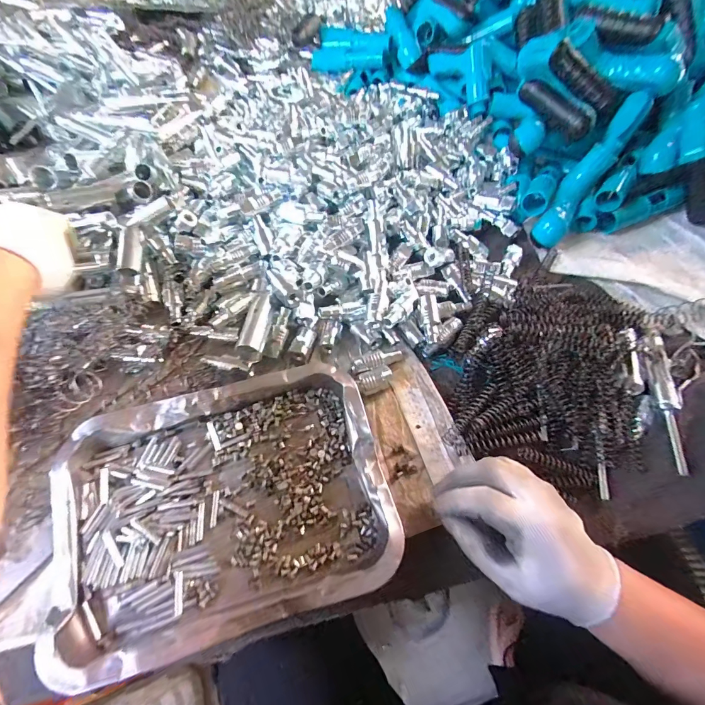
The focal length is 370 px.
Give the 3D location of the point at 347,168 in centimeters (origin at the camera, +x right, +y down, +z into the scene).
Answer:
(-0.7, -23.3, 46.9)

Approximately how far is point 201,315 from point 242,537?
22.3 cm

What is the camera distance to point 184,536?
29.6 centimetres

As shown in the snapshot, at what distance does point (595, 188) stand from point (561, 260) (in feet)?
0.39

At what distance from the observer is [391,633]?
770mm

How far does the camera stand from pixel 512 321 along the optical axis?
372mm

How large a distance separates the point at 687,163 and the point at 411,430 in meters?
0.50

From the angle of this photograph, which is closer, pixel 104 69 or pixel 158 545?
pixel 158 545

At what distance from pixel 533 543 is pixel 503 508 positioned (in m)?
0.03

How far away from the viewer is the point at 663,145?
0.50 meters

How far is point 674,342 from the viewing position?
0.41m

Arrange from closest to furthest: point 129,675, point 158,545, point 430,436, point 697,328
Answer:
1. point 129,675
2. point 158,545
3. point 430,436
4. point 697,328

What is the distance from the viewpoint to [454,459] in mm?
333

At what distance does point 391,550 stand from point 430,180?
1.440ft

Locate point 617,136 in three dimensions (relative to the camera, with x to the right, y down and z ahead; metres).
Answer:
(0.344, -0.281, 0.481)

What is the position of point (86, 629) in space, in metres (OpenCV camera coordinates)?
(-0.191, 0.199, 0.266)

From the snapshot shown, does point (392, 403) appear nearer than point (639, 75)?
Yes

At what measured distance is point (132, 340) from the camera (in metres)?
0.36

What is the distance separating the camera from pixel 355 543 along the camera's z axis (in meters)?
0.29

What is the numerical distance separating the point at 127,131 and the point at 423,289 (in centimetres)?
41.4

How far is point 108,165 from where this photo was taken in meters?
0.46

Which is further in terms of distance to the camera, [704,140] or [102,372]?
[704,140]

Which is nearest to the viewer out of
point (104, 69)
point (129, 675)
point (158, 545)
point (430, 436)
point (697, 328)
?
point (129, 675)
